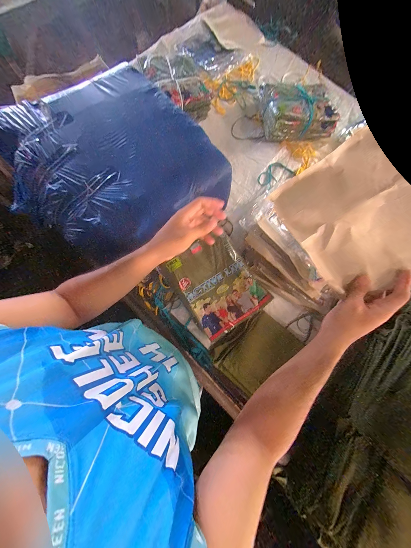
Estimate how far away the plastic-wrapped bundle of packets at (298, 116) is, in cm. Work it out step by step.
Opposite edges: (259, 113), (339, 113)
Real size: about 30.7 cm
Apparent size = 339 - 259 = 80 px
Focal length: about 190 px
Depth = focal length * real size / apparent size = 190 * 30.7 / 80 = 72.9 cm
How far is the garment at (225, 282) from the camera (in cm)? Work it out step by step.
Opposite edges: (190, 247), (242, 321)
Real size: about 25.5 cm
Apparent size = sqrt((242 - 190)^2 + (321 - 247)^2) = 90 px
Depth = focal length * real size / apparent size = 190 * 25.5 / 90 = 53.8 cm
